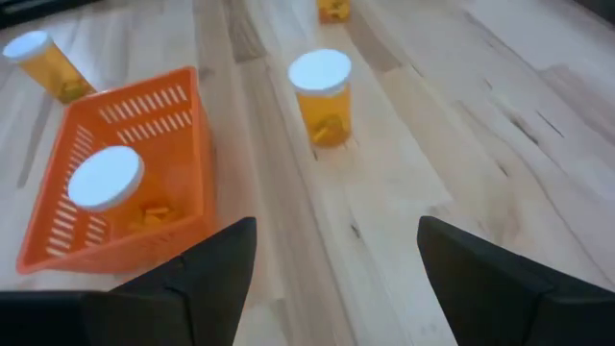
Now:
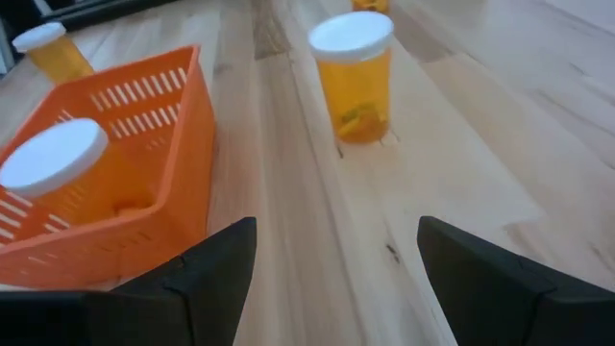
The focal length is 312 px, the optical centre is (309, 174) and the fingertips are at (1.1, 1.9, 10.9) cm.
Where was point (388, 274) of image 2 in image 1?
[353, 248]
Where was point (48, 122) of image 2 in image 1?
[72, 139]
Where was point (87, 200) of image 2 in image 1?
[128, 207]
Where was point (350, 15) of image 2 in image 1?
[319, 53]
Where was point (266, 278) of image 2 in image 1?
[268, 260]
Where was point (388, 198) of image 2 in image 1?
[352, 191]
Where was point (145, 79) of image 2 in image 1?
[148, 96]
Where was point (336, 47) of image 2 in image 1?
[310, 85]
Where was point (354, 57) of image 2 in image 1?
[322, 94]
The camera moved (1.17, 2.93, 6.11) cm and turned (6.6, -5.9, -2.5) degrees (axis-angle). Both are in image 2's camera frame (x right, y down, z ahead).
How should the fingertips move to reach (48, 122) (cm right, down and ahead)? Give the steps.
Match in image 1: (72, 139)
Lens distortion: small
Corrected for the turn = (72, 139) rotated by (-6.6, 5.9, 2.5) degrees = (122, 167)
Disparity in x = 122 - 48 = 74 px
Pixels from centre = 122 - 309 = -187 px
Depth = (focal length * move right - pixels from centre * move ahead) / disparity = (312 * 1.17 - (-187) * 6.11) / 74 = (365.04 - (-1142.57)) / 74 = 1507.61 / 74 = 20.4 cm
Right of the camera ~ -17.3 cm
Down from the camera ~ -3.4 cm
Offset = (right, down, depth) - fingertips = (-17.3, -3.4, 20.4) - (1.1, 1.9, 10.9) = (-18.4, -5.3, 9.5) cm
Between the fingers? no
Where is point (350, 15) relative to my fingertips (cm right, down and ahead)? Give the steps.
Match in image 1: (319, 53)
Lens distortion: small
Corrected for the turn = (319, 53) rotated by (-6.6, 5.9, 2.5) degrees = (355, 93)
Disparity in y = 93 - 15 = 78 px
Pixels from centre = 93 - 174 = -81 px
Depth = (focal length * move down - pixels from centre * move ahead) / disparity = (312 * 2.93 - (-81) * 6.11) / 78 = (914.16 - (-494.91)) / 78 = 1409.07 / 78 = 18.1 cm
Right of the camera = (x - centre x) * depth / focal length = (350 - 309) * 18.1 / 312 = 2.4 cm
Down from the camera = (y - centre y) * depth / focal length = (15 - 174) * 18.1 / 312 = -9.2 cm
Offset = (right, down, depth) - fingertips = (2.4, -9.2, 18.1) - (1.1, 1.9, 10.9) = (1.3, -11.1, 7.2) cm
Between the fingers? no
